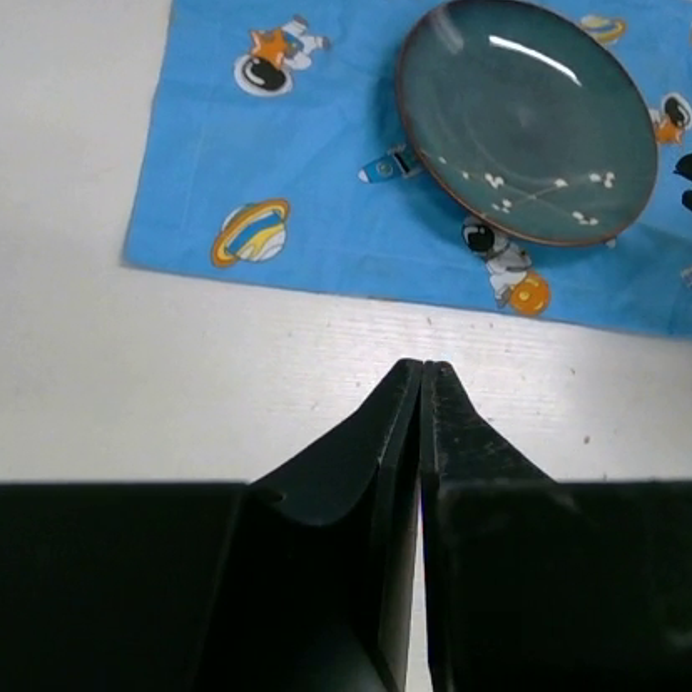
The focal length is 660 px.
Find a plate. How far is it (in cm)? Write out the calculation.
Position in the image: (525, 116)
Endpoints: (411, 31), (641, 209)
Size in the image = √((641 − 411)² + (209 − 31)²) = 291 px
Real size ≈ 21.1 cm
Depth = focal length × real size / size in the image = 660 × 21.1 / 291 = 47.9 cm
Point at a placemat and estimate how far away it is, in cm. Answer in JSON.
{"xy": [283, 181], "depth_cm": 41.6}
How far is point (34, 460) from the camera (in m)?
0.318
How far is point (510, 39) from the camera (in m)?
0.510
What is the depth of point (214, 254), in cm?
38.4
